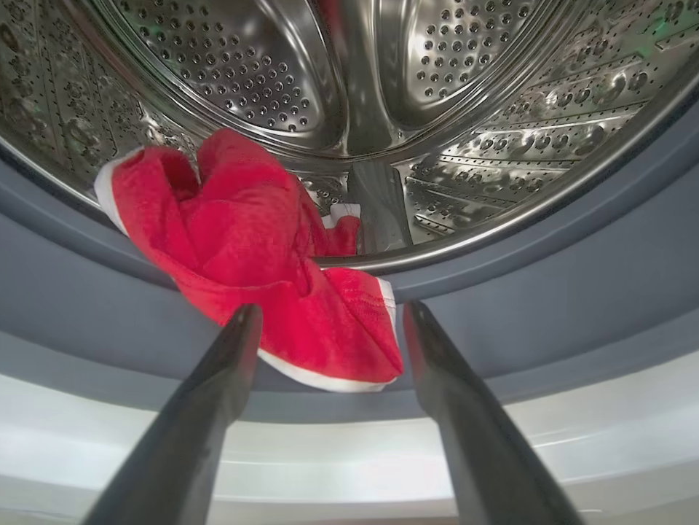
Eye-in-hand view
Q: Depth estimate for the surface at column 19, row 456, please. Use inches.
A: Its depth is about 6.5 inches.
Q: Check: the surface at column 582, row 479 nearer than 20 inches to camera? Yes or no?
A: Yes
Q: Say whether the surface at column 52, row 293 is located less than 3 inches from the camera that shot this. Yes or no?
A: No
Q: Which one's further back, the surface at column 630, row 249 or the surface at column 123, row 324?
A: The surface at column 123, row 324.
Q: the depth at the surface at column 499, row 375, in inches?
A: About 5.5 inches.
